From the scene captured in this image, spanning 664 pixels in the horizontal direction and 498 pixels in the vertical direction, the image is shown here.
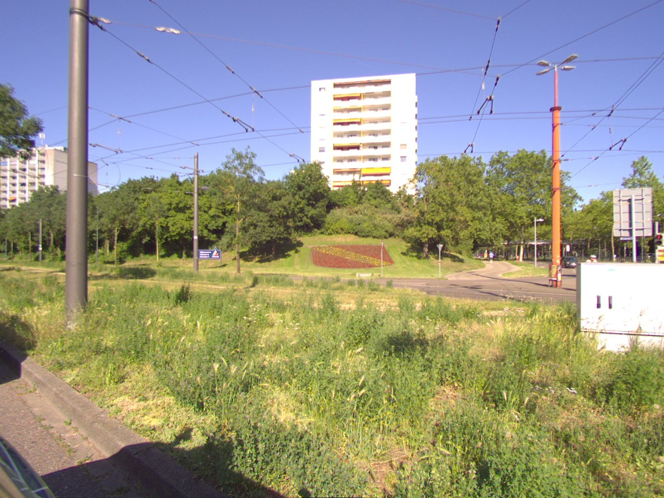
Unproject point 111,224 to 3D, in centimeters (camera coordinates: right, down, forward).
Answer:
(-2044, -219, 3860)

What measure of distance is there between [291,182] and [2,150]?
36.1 meters

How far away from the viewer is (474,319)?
935 centimetres

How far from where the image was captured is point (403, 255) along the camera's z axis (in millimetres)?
48713

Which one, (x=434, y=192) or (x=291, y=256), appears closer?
(x=434, y=192)

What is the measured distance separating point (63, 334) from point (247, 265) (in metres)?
40.9

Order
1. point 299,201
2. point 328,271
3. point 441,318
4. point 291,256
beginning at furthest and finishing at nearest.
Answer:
point 299,201 → point 291,256 → point 328,271 → point 441,318

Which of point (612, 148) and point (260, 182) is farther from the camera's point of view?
point (260, 182)

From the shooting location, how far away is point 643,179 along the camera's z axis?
5393cm

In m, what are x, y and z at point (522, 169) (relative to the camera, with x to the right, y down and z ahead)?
(32.49, -13.22, 70.30)

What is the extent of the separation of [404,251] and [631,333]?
4373 cm

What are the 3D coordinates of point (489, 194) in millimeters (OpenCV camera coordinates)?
(26112, -8689, 68245)

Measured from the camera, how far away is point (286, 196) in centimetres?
5208

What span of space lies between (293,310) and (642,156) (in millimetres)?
62437

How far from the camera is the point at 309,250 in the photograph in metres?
50.3

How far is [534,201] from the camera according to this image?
68168mm

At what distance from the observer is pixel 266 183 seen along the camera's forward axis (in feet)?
87.6

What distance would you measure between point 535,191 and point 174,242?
191 feet

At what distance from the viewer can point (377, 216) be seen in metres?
56.4

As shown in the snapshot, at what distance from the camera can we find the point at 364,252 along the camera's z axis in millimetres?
48533

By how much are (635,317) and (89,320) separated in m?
8.65

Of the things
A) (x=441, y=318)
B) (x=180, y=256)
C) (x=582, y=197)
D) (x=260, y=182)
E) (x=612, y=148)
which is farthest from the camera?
(x=582, y=197)

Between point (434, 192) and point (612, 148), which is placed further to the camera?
point (434, 192)
